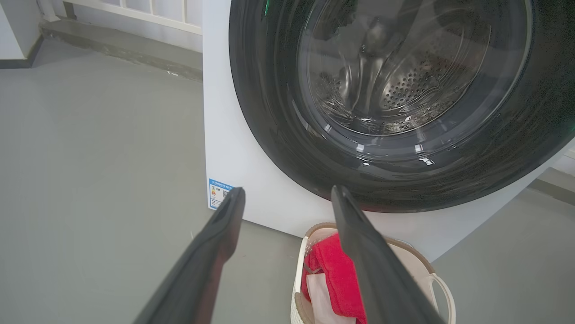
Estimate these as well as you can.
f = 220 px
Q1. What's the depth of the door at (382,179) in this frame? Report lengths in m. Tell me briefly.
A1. About 0.390 m.

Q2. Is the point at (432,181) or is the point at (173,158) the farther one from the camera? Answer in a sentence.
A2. My answer is the point at (173,158).

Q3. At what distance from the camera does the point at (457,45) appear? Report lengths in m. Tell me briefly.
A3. Around 0.299 m.

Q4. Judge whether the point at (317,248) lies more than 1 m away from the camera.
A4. No

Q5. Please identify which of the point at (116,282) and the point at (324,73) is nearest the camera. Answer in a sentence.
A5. The closer one is the point at (324,73).

